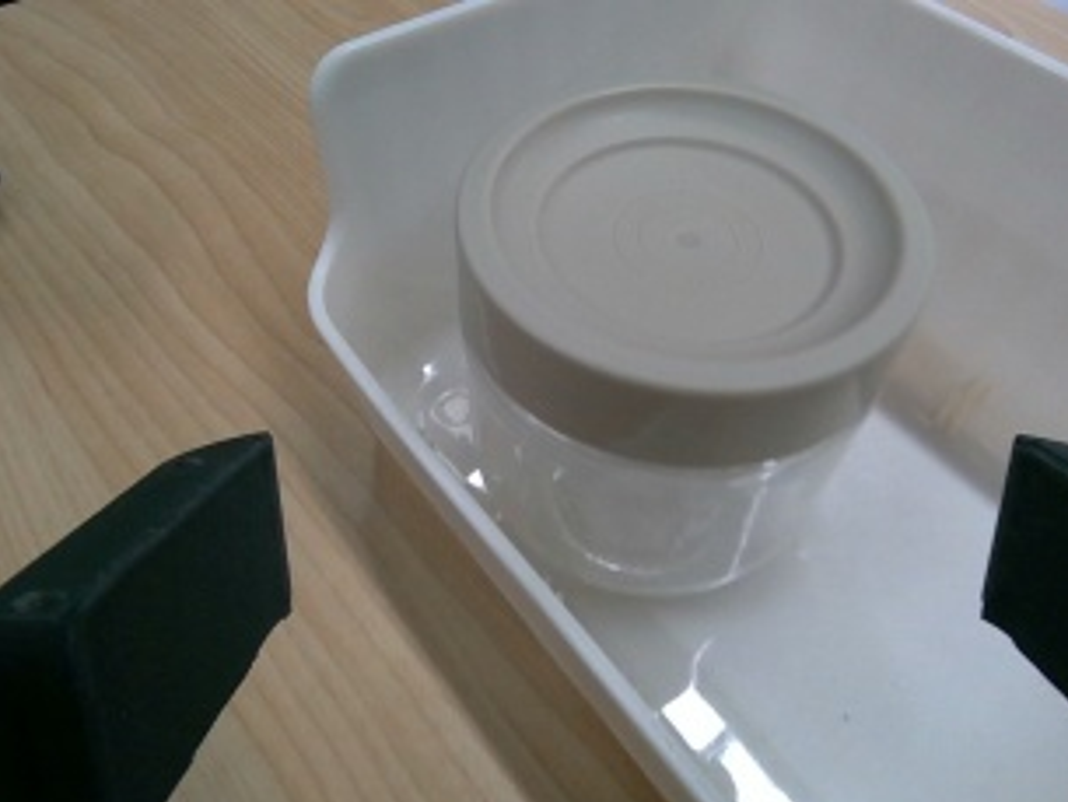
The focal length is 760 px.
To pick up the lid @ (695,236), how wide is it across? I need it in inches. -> 2.8 in, roughly.
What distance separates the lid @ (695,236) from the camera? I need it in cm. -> I'd estimate 13.2 cm.
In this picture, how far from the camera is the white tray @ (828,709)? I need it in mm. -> Estimated at 167 mm.
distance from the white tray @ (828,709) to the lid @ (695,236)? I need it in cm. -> It comes to 10.7 cm.
